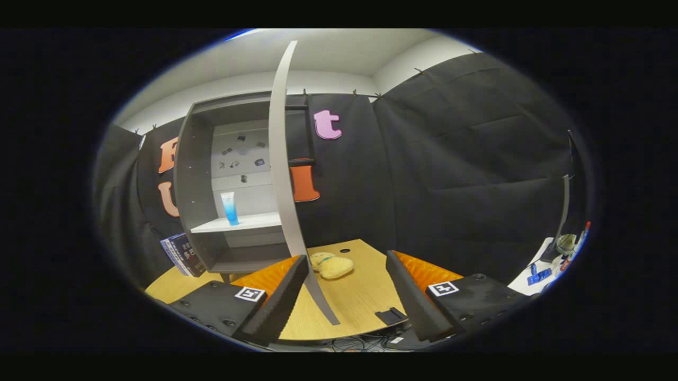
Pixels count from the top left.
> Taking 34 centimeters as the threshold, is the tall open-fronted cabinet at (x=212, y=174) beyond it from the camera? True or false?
True.
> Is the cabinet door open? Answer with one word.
Yes
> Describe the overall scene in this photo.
A fisheye view shows a gripper with two orange and black fingers facing a wooden table with a grey cabinet whose door stands open. A tube stands on a shelf in the cabinet, and a soft yellow object lies on the table. Black curtains with colourful letters on them hang behind.
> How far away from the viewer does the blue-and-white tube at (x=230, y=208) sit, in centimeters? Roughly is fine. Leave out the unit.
49
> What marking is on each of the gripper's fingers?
A square black-and-white marker
